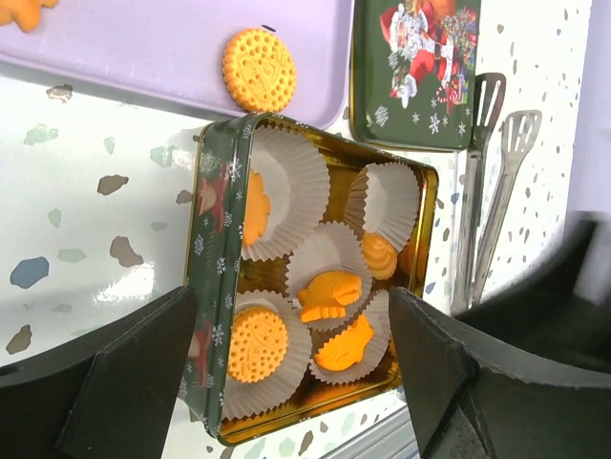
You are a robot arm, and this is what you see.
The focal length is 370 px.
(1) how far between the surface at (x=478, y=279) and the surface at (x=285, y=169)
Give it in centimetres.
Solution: 31.6 centimetres.
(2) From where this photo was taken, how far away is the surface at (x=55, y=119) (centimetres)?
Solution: 16.7 centimetres.
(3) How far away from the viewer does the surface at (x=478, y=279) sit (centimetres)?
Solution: 43.7 centimetres.
